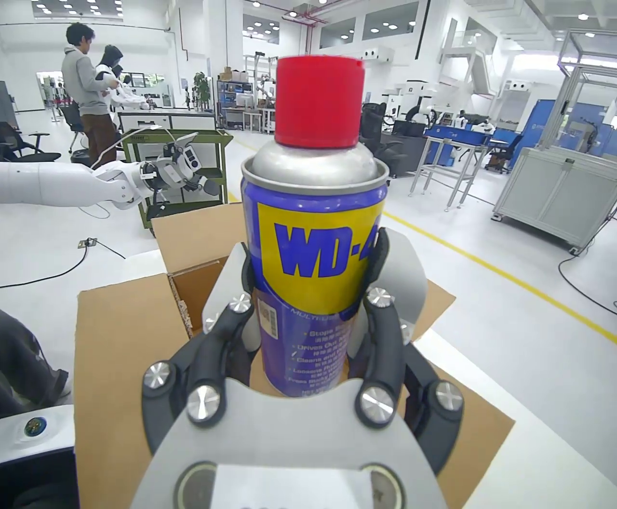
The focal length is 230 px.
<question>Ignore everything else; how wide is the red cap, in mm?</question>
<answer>31 millimetres</answer>
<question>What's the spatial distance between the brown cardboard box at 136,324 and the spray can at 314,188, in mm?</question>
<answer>325 millimetres</answer>
